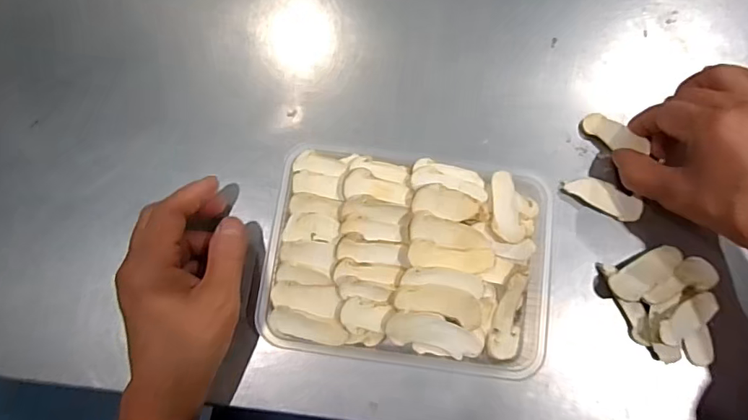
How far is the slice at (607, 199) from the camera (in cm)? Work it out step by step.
Opposite edges: (565, 182), (638, 219)
Real span ≈ 5.7 cm
Span in pixels = √((638 − 565)² + (219 − 182)²) = 82 px
Focal length ≈ 480 px
Distance = focal length × real span / span in pixels = 480 × 5.7 / 82 = 33.4 cm
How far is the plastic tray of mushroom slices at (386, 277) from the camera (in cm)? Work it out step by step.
Opposite edges: (269, 241), (549, 281)
Real span ≈ 18.2 cm
Span in pixels = √((549 − 269)² + (281 − 241)²) = 283 px
Distance = focal length × real span / span in pixels = 480 × 18.2 / 283 = 30.9 cm
